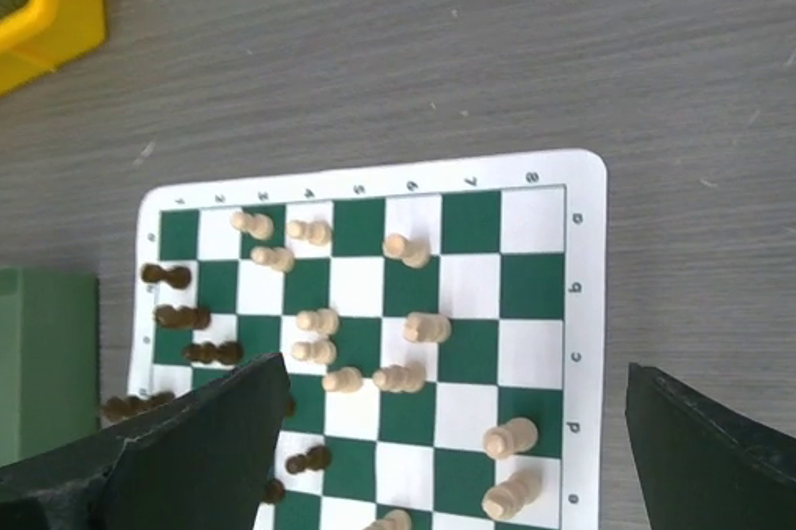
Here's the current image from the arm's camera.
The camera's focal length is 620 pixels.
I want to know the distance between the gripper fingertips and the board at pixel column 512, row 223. Around 8.2 inches, I'd say.
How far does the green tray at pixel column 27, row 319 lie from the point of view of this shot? 16.0 inches or so.
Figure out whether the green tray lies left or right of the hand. Left, judging by the image.
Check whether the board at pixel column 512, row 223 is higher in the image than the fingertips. Yes.
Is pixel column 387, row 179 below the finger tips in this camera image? No.
